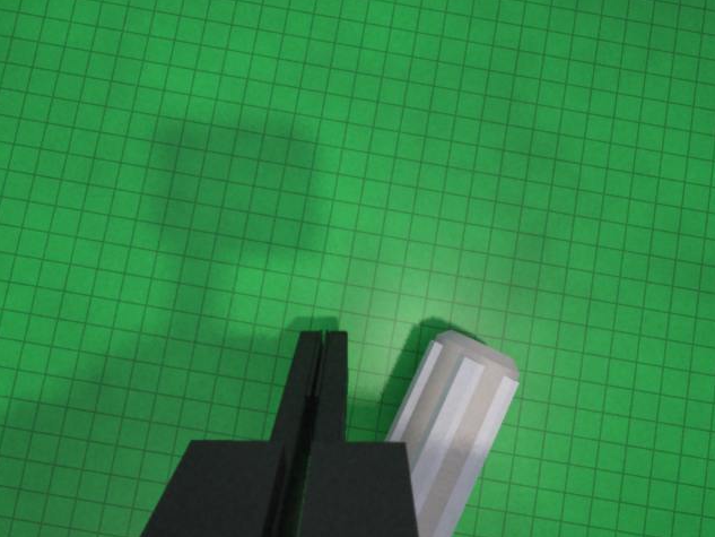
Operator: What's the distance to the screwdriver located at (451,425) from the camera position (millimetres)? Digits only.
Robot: 94
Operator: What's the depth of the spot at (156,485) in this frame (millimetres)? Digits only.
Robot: 117
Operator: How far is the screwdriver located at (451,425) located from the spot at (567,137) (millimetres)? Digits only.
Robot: 101
